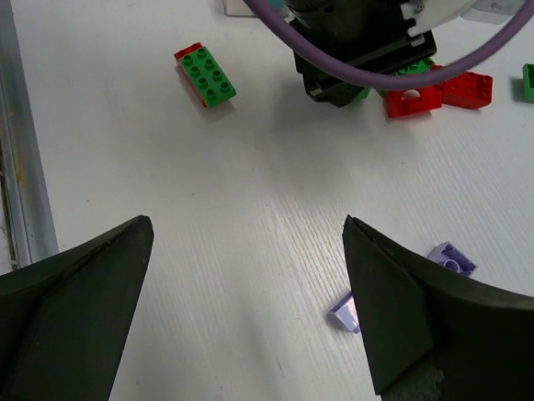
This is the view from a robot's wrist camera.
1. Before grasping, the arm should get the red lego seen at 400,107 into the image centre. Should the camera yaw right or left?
right
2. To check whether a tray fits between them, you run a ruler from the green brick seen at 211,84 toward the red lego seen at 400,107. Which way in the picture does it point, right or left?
right
